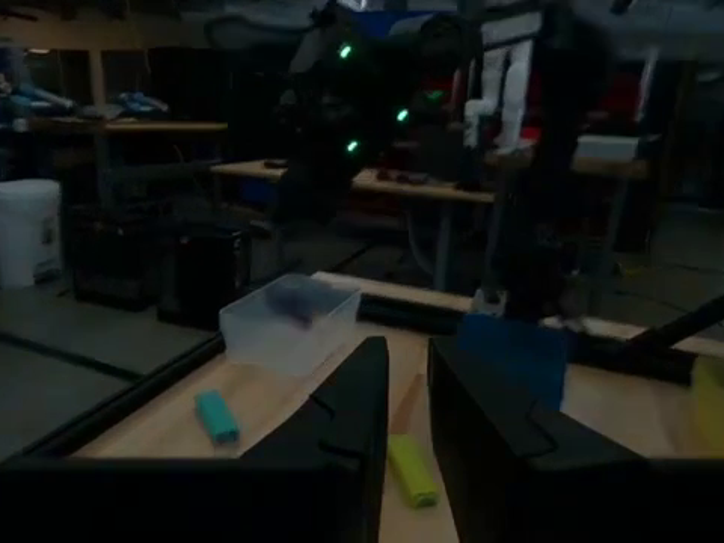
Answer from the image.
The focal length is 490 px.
Of the spot at pixel (652, 337) and the spot at pixel (2, 142), the one with the larger depth is the spot at pixel (2, 142).
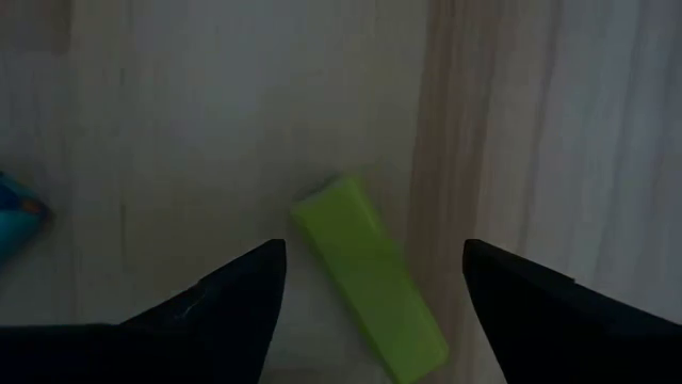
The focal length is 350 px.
Of the spot at pixel (80, 239) and the spot at pixel (345, 349), the one with the larger depth is the spot at pixel (345, 349).
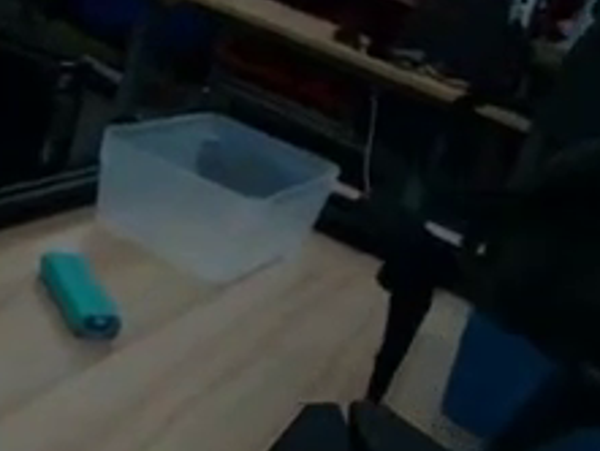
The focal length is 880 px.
Of the spot at pixel (63, 408) and the spot at pixel (229, 183), the one with the larger depth is the spot at pixel (229, 183).
